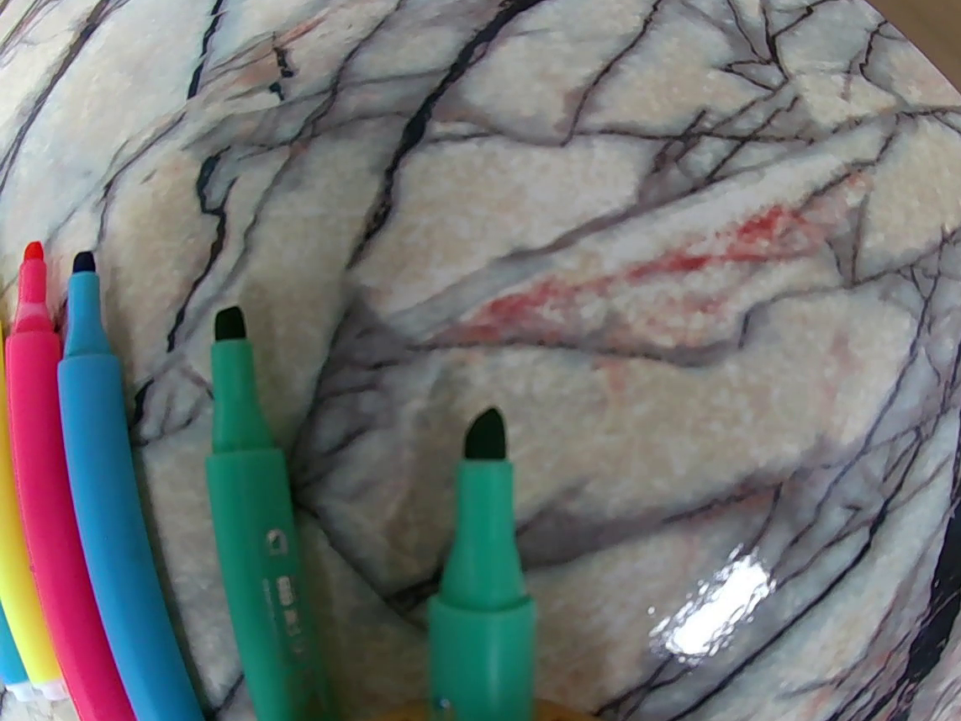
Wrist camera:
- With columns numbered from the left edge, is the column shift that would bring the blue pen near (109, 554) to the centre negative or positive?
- Positive.
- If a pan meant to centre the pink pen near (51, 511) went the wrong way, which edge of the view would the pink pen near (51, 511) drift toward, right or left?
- Left.
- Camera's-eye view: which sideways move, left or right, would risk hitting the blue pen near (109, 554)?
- Left.
